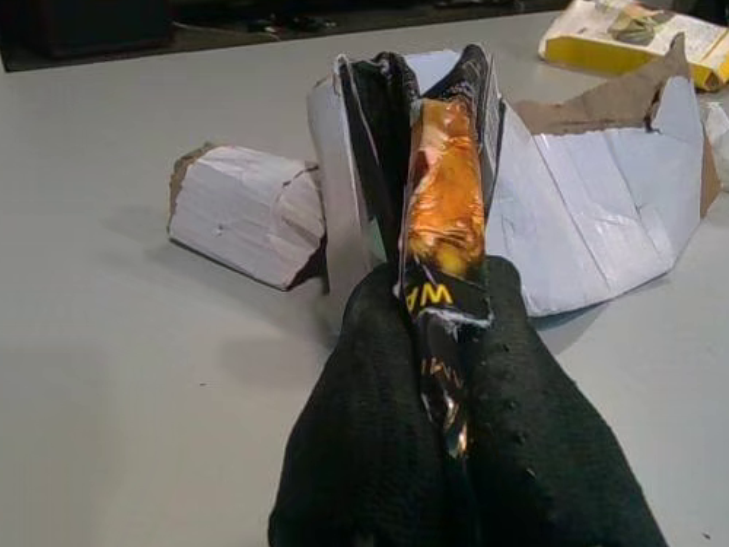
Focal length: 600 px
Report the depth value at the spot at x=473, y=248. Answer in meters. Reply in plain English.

The estimated depth of the spot at x=473, y=248 from the camera is 0.075 m.

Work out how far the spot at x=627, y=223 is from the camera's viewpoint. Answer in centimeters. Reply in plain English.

The z-distance from the camera to the spot at x=627, y=223 is 24.8 cm.

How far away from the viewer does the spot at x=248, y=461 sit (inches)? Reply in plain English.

The spot at x=248, y=461 sits 6.3 in from the camera.

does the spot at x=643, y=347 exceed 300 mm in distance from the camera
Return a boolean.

false

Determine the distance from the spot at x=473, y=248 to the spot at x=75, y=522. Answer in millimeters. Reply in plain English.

From the spot at x=473, y=248 to the spot at x=75, y=522 it is 124 mm.

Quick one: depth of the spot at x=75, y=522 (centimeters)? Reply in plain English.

The spot at x=75, y=522 has a depth from the camera of 14.4 cm.

